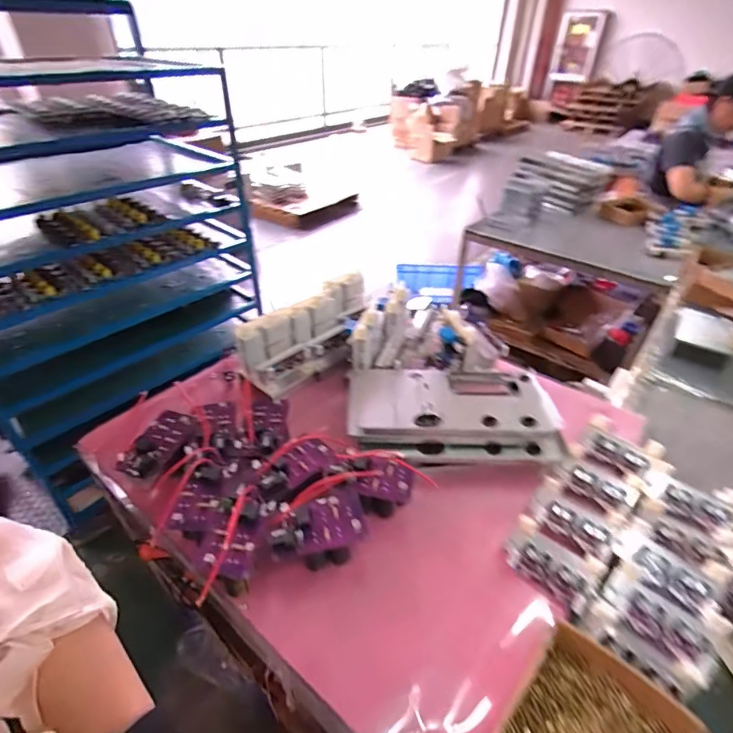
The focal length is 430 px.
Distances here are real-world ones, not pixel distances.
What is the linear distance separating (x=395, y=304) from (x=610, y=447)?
52.3cm

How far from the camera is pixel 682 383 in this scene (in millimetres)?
1026

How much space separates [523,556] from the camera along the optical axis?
63.1 centimetres

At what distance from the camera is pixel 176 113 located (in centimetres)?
120.9

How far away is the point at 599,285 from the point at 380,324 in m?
1.781

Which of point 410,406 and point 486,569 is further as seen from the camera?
point 410,406

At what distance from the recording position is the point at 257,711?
1.063 meters

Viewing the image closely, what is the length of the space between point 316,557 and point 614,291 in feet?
7.286

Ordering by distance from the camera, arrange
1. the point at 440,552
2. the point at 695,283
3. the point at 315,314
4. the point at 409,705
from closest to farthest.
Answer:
the point at 409,705 < the point at 440,552 < the point at 315,314 < the point at 695,283

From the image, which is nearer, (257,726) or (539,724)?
(539,724)

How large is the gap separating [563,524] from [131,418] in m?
0.820

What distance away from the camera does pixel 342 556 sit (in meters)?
0.641

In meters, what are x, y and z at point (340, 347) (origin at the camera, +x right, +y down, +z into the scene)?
(-0.061, -0.046, 1.009)

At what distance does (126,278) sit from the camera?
1236mm

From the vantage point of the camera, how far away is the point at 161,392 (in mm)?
913

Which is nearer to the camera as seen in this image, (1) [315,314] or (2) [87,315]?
(1) [315,314]

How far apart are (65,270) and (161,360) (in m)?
0.395

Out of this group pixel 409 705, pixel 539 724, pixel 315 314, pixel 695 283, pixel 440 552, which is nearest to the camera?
pixel 539 724

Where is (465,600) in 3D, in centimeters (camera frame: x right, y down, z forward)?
(14.9, 35.0, 64.4)

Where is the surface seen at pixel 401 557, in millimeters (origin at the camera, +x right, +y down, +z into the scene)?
(58, 316, 710)

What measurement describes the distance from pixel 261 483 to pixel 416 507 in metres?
0.278

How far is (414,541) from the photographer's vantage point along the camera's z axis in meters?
0.731

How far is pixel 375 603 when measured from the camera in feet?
2.142
